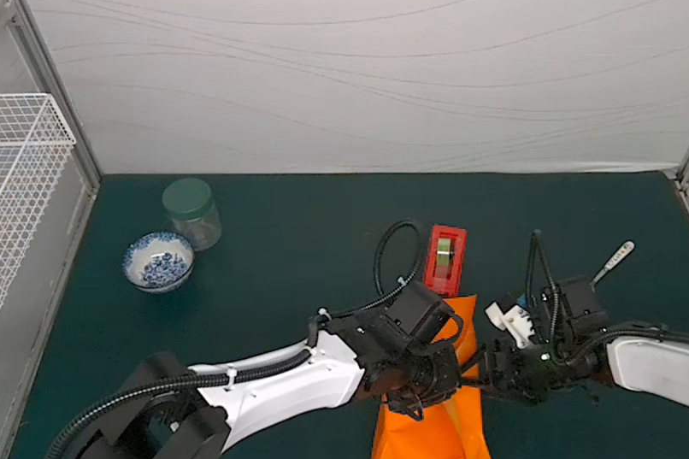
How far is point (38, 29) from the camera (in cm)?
102.0
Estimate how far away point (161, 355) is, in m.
0.502
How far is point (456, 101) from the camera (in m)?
1.191
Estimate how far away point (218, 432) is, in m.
0.458
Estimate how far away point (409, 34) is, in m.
1.029
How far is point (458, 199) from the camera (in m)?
1.225
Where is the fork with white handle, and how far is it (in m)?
(628, 246), 1.126 m
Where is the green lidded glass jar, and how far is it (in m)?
(191, 203), 1.055 m
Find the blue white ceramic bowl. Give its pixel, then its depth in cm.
(157, 261), 109.4 cm
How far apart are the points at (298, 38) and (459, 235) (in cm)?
42.9
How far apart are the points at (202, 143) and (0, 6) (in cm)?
38.9
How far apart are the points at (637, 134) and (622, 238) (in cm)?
22.4
